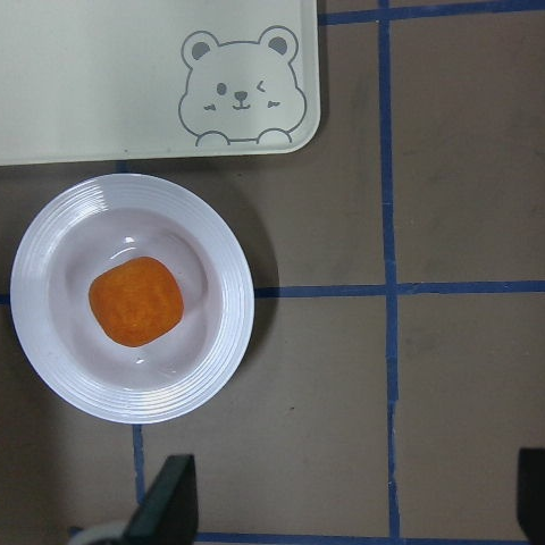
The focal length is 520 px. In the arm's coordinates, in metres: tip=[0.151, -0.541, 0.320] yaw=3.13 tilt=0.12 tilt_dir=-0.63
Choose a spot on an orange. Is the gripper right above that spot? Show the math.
Orange: at (136, 303)
Spot straight below the gripper: (365, 328)
Error right in the image ≈ -0.181 m
Error up in the image ≈ 0.030 m
Image right, in the arm's axes = (cos(yaw), sin(yaw)) = (cos(3.13), sin(3.13)) = (-1.000, 0.012)
Image up, in the arm's axes = (-sin(yaw), cos(yaw)) = (-0.012, -1.000)
Move = error right × image right + error up × image up = -0.181 × (-1.000, 0.012) + 0.030 × (-0.012, -1.000) = (0.181, -0.032) m
New position = tip + move = (0.151, -0.541) + (0.181, -0.032) = (0.332, -0.573) m
Distance to move = √(0.181² + (-0.032)²) = 0.184 m
Lined up (within 0.02 m)? 0.184 ≥ 0.02, so no
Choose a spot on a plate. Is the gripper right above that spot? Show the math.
Plate: at (116, 218)
Spot straight below the gripper: (365, 328)
Error right in the image ≈ -0.218 m
Error up in the image ≈ 0.103 m
Image right, in the arm's axes = (cos(yaw), sin(yaw)) = (cos(3.13), sin(3.13)) = (-1.000, 0.012)
Image up, in the arm's axes = (-sin(yaw), cos(yaw)) = (-0.012, -1.000)
Move = error right × image right + error up × image up = -0.218 × (-1.000, 0.012) + 0.103 × (-0.012, -1.000) = (0.217, -0.106) m
New position = tip + move = (0.151, -0.541) + (0.217, -0.106) = (0.368, -0.647) m
Distance to move = √(0.217² + (-0.106)²) = 0.242 m
Lined up (within 0.02 m)? 0.242 ≥ 0.02, so no
